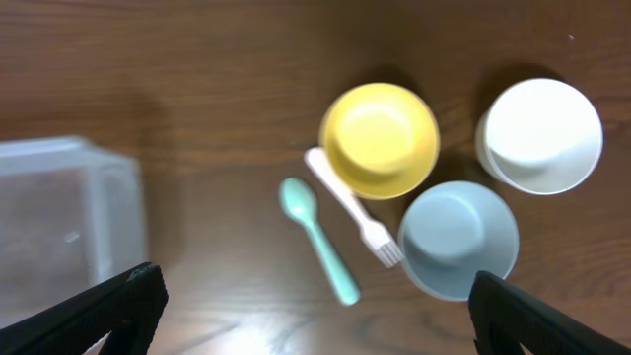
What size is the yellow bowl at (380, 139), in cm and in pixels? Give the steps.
Physical size ≈ 12.2 cm
Edge pixels: (355, 88), (408, 190)
Size in the image = √((408 - 355)² + (190 - 88)²) = 115 px
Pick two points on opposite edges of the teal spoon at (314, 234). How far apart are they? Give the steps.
Physical size ≈ 15.9 cm
Edge pixels: (287, 178), (350, 305)
Size in the image = √((350 - 287)² + (305 - 178)²) = 142 px
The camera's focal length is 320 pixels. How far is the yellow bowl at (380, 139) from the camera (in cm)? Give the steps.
Distance from the camera = focal length · physical size / size in the image = 320 · 12.2 / 115 = 33.9 cm
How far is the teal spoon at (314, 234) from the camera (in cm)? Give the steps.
Distance from the camera = focal length · physical size / size in the image = 320 · 15.9 / 142 = 35.8 cm
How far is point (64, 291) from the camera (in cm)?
36.8
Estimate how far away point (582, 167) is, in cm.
33.7
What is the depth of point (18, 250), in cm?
37.0
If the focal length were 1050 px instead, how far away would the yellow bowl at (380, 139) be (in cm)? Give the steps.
Distance from the camera = focal length · physical size / size in the image = 1050 · 12.2 / 115 = 111.4 cm
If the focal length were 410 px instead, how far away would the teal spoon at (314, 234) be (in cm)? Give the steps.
Distance from the camera = focal length · physical size / size in the image = 410 · 15.9 / 142 = 45.9 cm
